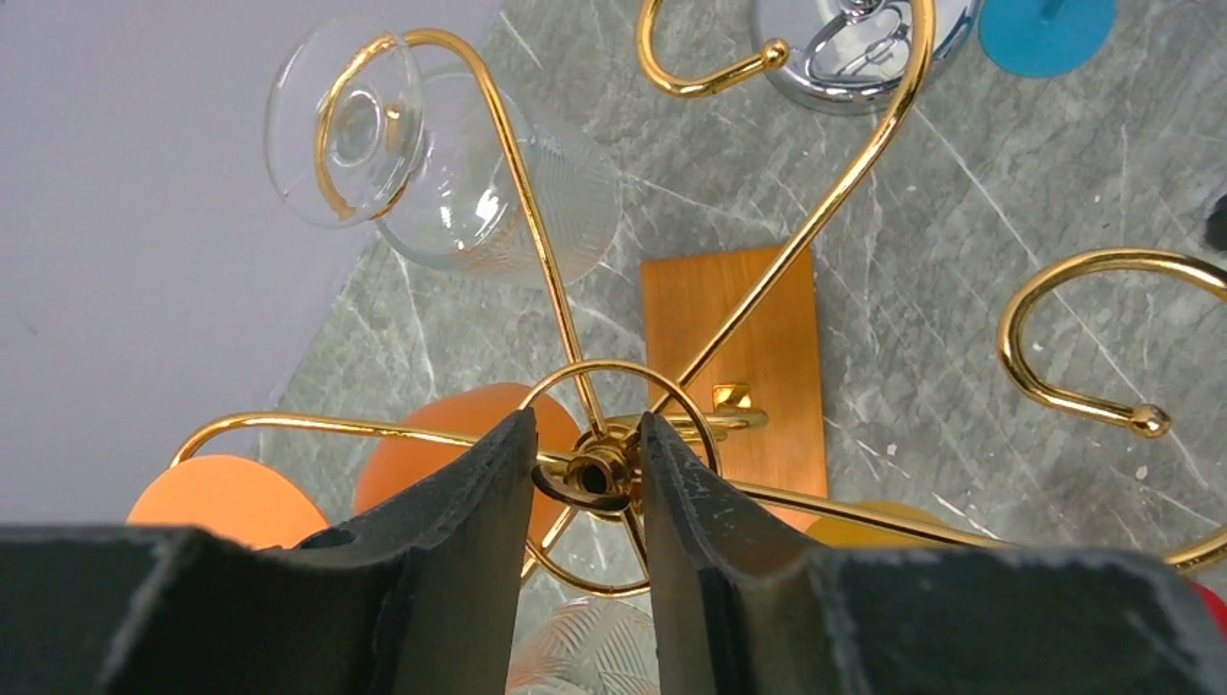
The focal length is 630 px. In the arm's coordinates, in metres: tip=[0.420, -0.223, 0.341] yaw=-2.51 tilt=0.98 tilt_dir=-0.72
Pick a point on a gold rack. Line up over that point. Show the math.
Gold rack: pixel (606, 448)
Where the gripper would land: (740, 402)
Gap right in the image ≈ 0.006 m, ignoring height (the point only appears left of the landing spot because of the viewpoint)
Gap up in the image ≈ -0.006 m
Image right, in the arm's axes = (cos(yaw), sin(yaw)) = (cos(-2.51), sin(-2.51)) = (-0.807, -0.590)
Image up, in the arm's axes = (-sin(yaw), cos(yaw)) = (0.590, -0.807)
Move = gap right × image right + gap up × image up = 0.006 × (-0.807, -0.590) + (-0.006) × (0.590, -0.807) = (-0.008, 0.001) m
Target = tip + move = (0.420, -0.223) + (-0.008, 0.001) = (0.412, -0.222) m
Length of the move = √((-0.008)² + 0.001²) = 0.008 m
Lined up before moving (within 0.02 m)? 0.008 < 0.02, so yes
